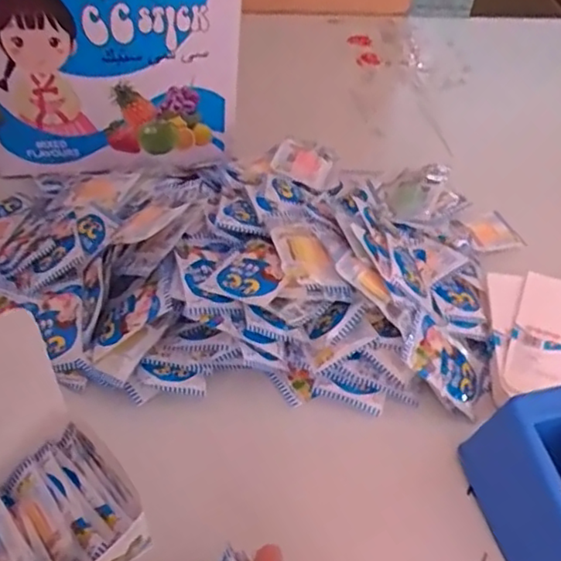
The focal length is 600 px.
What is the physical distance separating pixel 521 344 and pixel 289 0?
663 mm

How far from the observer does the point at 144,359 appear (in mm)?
530

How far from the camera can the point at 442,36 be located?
1094 mm

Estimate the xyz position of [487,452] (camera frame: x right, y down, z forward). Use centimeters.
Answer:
(16.5, 13.8, 48.6)

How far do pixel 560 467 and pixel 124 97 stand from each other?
0.561 metres

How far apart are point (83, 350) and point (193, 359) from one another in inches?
4.02

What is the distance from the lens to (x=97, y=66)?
0.658 m

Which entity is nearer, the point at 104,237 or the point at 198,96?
the point at 104,237

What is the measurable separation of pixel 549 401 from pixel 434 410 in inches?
4.80

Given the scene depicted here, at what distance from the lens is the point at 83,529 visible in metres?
0.400

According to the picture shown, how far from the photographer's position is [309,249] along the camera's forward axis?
561mm

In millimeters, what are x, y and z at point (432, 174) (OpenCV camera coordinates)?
(179, -123, 756)

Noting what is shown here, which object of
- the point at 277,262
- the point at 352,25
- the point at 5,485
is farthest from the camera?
the point at 352,25

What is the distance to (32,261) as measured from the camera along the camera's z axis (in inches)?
23.02

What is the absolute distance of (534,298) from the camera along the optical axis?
0.630 metres

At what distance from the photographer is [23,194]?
0.690 m

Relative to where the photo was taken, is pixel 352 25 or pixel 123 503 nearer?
pixel 123 503

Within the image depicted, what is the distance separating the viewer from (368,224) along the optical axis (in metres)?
0.600

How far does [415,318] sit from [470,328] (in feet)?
0.268

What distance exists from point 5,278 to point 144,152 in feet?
0.785

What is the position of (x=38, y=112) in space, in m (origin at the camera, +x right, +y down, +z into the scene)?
(-0.271, -0.186, 0.677)

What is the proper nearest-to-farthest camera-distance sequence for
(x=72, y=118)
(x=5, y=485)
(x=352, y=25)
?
(x=5, y=485) → (x=72, y=118) → (x=352, y=25)

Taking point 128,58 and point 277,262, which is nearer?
point 277,262
